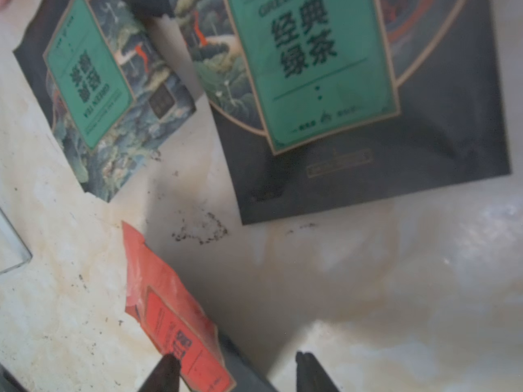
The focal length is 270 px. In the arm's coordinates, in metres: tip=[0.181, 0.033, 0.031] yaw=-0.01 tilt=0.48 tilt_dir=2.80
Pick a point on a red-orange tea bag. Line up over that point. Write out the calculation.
Red-orange tea bag: at (176, 315)
Where the gripper would land: (263, 320)
Offset right in the image ≈ -0.026 m
Offset up in the image ≈ 0.009 m
Image right, in the arm's axes = (cos(yaw), sin(yaw)) = (cos(-0.01), sin(-0.01)) = (1.000, -0.010)
Image up, in the arm's axes = (-sin(yaw), cos(yaw)) = (0.010, 1.000)
Move = offset right × image right + offset up × image up = -0.026 × (1.000, -0.010) + 0.009 × (0.010, 1.000) = (-0.026, 0.009) m
Target = tip + move = (0.181, 0.033) + (-0.026, 0.009) = (0.155, 0.042) m
Distance to move = √((-0.026)² + 0.009²) = 0.028 m
Lined up before moving (within 0.02 m)? 0.028 ≥ 0.02, so no
